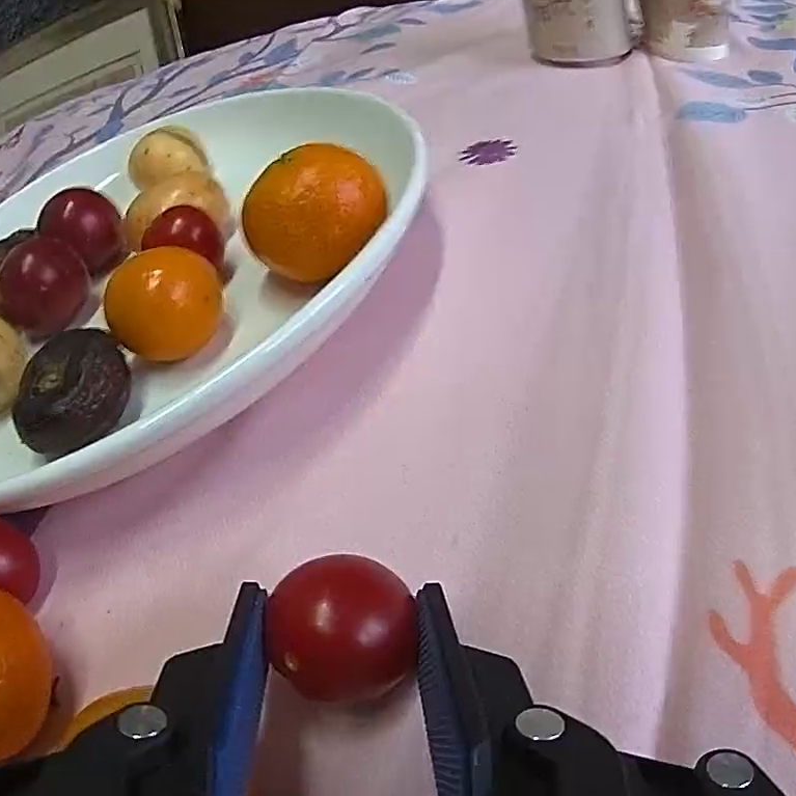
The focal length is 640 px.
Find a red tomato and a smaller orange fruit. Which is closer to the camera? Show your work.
Red tomato: at (341, 634), depth ≈ 10.7 cm
Smaller orange fruit: at (163, 297), depth ≈ 17.9 cm
Comparison: 10.7 < 17.9
Answer: red tomato
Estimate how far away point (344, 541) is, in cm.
14.9
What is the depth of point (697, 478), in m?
0.126
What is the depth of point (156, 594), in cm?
15.5
